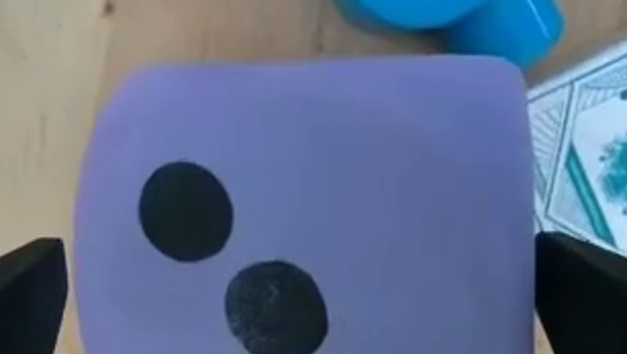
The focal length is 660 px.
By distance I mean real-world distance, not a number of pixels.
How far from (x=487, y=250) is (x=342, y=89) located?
33mm

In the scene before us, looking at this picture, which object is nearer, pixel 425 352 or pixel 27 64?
pixel 425 352

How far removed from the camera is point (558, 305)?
0.104m

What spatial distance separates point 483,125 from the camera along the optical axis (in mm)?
104

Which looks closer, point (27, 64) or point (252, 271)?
point (252, 271)

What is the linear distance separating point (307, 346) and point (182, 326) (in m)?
0.020

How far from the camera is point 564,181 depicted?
0.180 meters

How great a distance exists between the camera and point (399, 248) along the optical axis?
0.105 meters

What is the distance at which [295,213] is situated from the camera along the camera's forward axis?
105 mm

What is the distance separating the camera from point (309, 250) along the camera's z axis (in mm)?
105

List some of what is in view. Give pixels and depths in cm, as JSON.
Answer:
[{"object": "purple die", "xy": [309, 269], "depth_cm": 10.5}]

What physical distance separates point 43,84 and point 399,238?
0.400ft

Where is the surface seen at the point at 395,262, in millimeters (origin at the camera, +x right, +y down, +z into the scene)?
(12, 13, 105)

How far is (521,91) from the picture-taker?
105mm

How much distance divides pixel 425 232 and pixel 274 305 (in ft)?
0.086

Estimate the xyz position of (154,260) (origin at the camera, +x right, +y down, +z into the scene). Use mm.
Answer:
(-26, 14, 106)

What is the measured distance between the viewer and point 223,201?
106 mm
